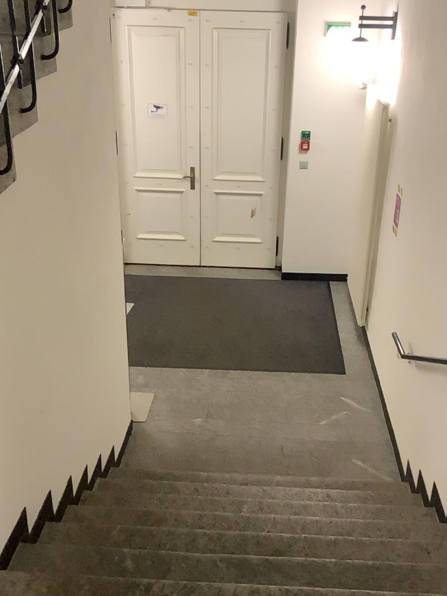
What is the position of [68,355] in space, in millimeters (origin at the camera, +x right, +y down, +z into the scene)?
(-764, 283, 3537)

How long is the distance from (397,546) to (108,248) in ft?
7.88

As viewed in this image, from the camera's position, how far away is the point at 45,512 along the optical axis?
325 centimetres

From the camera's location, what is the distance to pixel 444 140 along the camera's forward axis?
12.9 feet

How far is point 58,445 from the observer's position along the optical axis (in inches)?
134

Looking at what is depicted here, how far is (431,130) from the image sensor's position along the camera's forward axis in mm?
4195

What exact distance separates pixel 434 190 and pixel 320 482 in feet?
6.10

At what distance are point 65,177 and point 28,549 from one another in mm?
1623

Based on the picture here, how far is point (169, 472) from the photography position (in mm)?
4430

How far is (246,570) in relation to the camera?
106 inches

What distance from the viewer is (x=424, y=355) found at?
13.0 feet

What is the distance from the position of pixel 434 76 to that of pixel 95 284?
2318 mm

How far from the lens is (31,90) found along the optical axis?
2.63 metres

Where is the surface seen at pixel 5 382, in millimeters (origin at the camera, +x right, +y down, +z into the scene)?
(-801, 309, 2633)

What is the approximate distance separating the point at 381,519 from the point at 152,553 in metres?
1.24

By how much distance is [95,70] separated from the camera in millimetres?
3869

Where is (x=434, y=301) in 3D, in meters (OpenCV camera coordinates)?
(1.17, 0.02, 3.92)
